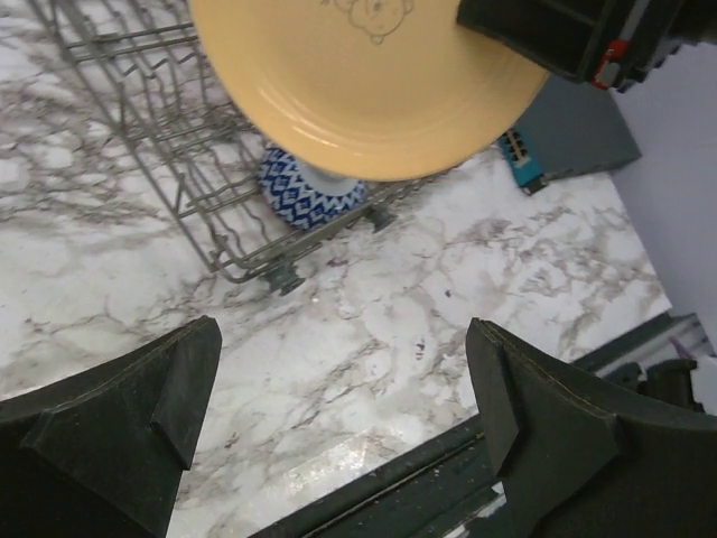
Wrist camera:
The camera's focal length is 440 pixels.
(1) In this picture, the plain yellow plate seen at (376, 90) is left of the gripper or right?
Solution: Right
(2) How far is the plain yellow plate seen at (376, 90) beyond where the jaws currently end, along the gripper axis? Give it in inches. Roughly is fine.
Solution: Roughly 7 in
